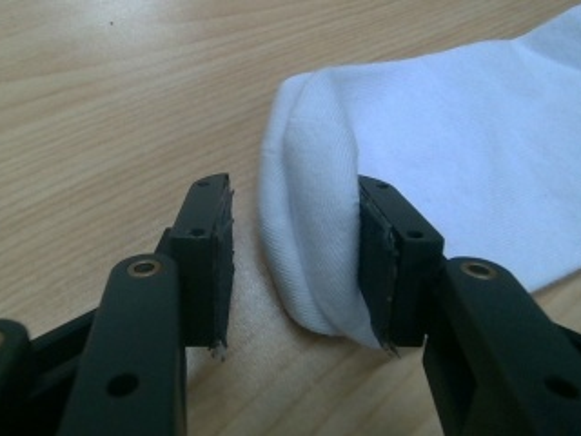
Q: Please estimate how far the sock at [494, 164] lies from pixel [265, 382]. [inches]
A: Roughly 4 inches.
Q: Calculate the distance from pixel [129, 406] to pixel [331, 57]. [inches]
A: Roughly 5 inches.
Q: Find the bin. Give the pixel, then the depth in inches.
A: Bin not visible.
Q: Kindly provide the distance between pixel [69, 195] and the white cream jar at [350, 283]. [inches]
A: Can't see any white cream jar.
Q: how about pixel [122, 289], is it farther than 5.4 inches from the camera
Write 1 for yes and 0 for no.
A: 0
